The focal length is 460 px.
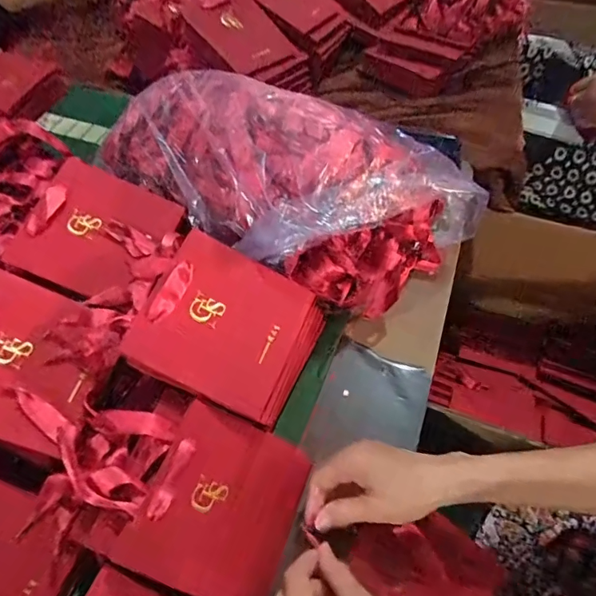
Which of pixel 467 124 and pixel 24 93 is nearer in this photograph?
pixel 467 124

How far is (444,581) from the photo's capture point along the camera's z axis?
0.399 meters

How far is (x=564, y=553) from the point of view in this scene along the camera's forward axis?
0.459 m

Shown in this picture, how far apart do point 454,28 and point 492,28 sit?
0.307 ft

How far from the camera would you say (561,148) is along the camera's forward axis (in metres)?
0.768

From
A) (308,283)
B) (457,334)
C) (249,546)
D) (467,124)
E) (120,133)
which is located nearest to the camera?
(249,546)

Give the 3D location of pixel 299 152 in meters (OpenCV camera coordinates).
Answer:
(0.001, -0.157, 0.499)

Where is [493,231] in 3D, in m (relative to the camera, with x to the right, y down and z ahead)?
(0.325, -0.111, 0.767)

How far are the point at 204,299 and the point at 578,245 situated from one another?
2.023ft

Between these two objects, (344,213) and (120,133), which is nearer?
(344,213)

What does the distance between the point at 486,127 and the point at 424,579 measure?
0.610 m

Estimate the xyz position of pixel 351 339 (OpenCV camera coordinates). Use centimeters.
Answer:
(6.2, 4.8, 52.8)

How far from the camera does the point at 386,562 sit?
402 millimetres

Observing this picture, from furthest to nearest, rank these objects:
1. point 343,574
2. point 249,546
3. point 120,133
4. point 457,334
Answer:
point 457,334, point 120,133, point 249,546, point 343,574

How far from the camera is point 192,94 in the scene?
1.778 ft

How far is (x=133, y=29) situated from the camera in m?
0.751

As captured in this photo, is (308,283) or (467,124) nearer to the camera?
(308,283)

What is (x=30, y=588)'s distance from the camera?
0.372 meters

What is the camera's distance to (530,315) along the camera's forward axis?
86.3 cm

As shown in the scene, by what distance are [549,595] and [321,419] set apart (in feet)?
0.832

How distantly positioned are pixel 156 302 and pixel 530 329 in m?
0.737

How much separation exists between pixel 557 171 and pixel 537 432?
43.6 centimetres

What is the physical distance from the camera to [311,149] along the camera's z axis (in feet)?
1.617
